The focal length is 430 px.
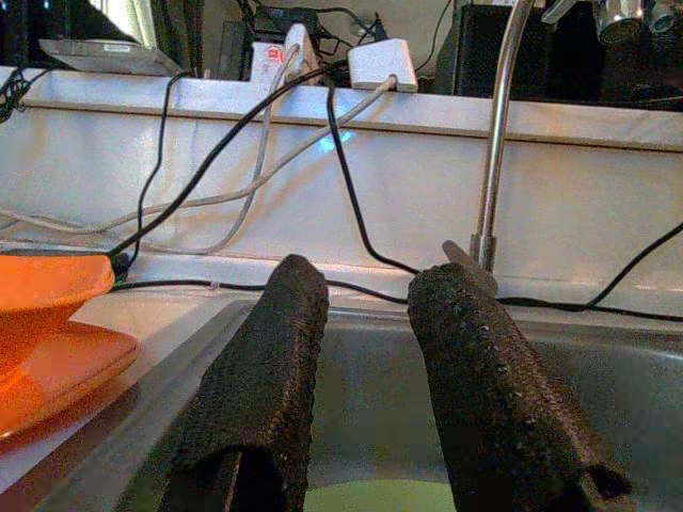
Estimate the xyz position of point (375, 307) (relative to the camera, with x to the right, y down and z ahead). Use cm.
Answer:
(3.8, 6.3, 46.3)

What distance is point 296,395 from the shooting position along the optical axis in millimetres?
64

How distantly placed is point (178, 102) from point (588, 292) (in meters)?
0.53

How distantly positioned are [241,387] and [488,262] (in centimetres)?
41.6

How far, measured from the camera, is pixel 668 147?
471 mm

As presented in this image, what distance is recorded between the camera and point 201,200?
45.9cm

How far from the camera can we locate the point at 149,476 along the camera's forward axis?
0.637 feet

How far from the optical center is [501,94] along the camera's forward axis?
423 millimetres

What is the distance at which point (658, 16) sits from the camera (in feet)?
0.79

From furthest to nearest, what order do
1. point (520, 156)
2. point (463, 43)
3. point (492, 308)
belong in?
point (463, 43), point (520, 156), point (492, 308)

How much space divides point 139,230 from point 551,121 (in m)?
0.46

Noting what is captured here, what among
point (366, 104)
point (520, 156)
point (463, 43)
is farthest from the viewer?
point (463, 43)

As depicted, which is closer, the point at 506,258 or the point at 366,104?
the point at 366,104

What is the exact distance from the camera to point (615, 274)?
1.663ft

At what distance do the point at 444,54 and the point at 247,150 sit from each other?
347 mm

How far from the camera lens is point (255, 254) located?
1.674 feet

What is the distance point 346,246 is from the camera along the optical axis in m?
0.51

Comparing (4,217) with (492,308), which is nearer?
(492,308)

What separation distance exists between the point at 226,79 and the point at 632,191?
50.8cm

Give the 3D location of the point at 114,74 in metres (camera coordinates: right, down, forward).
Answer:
(-0.253, -0.198, 0.476)

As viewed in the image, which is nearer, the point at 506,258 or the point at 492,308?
the point at 492,308

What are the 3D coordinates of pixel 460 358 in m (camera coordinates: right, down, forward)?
(0.021, 0.019, 0.075)

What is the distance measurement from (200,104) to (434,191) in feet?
0.94
